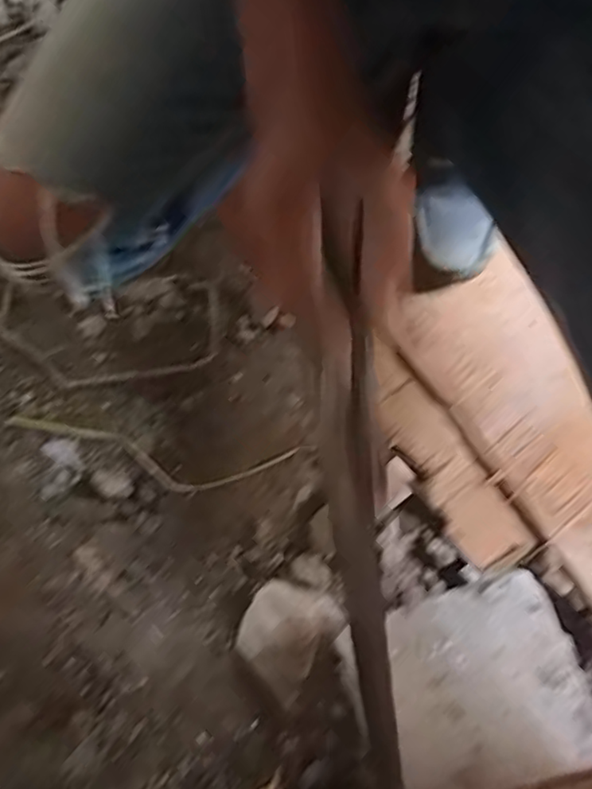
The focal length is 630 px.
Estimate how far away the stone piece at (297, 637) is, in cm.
51.0
